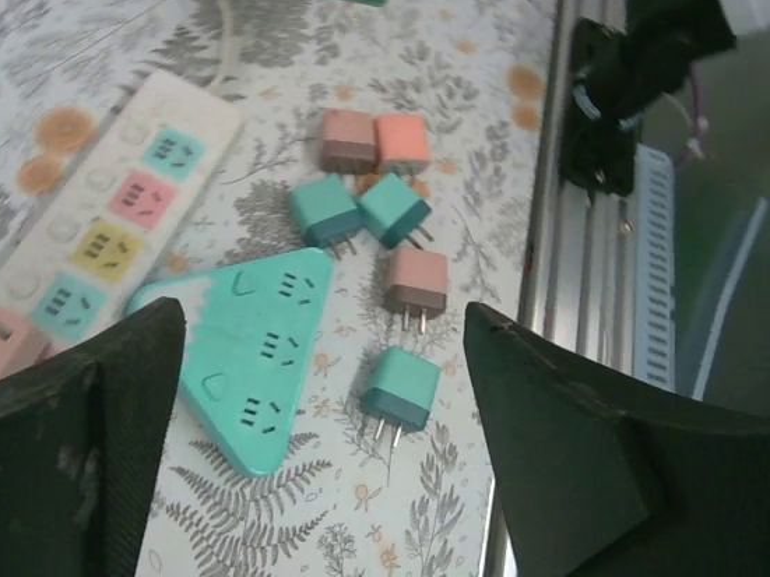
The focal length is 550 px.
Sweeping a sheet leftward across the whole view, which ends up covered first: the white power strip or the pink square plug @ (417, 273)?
the pink square plug
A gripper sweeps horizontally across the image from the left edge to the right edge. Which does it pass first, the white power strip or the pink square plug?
the white power strip
